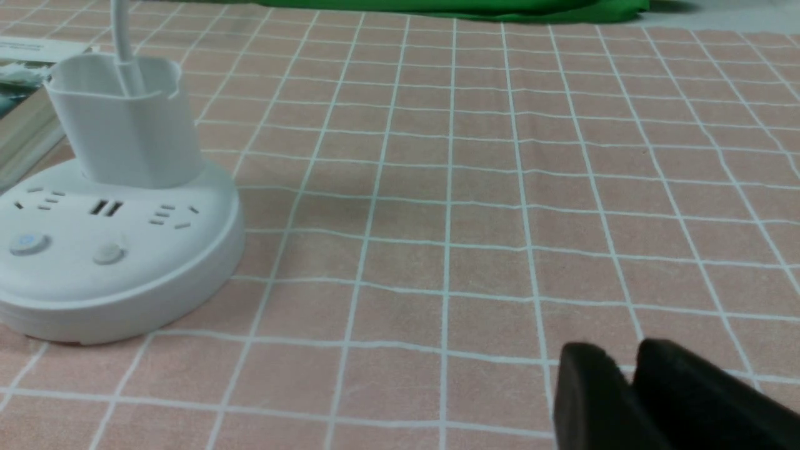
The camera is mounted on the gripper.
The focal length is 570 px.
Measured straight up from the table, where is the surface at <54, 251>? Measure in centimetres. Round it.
3 cm
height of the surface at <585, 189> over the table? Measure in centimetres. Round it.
0 cm
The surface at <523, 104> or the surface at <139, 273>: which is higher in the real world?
the surface at <139, 273>
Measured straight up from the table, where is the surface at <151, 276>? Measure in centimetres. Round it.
3 cm
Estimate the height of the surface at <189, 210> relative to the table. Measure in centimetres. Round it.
3 cm
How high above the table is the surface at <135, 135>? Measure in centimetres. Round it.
7 cm
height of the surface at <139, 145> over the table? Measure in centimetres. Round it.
6 cm
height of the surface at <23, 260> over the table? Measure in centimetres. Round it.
3 cm
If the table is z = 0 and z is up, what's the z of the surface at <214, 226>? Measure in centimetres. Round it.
3 cm
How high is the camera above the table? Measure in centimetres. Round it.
23 cm
